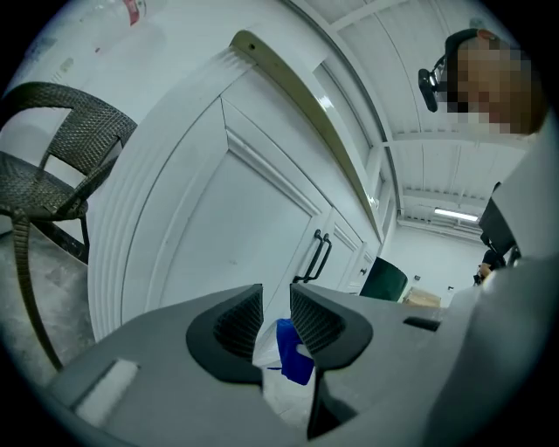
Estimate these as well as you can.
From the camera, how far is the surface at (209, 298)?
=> ~76 millimeters
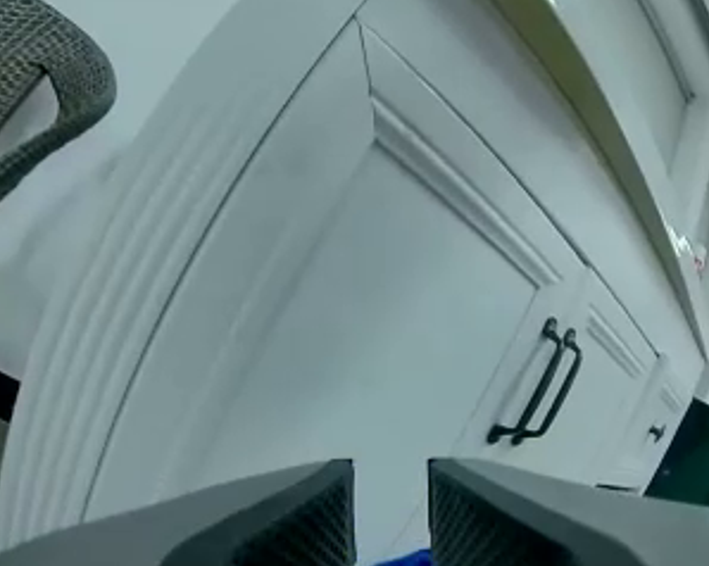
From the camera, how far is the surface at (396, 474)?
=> ~257 millimeters
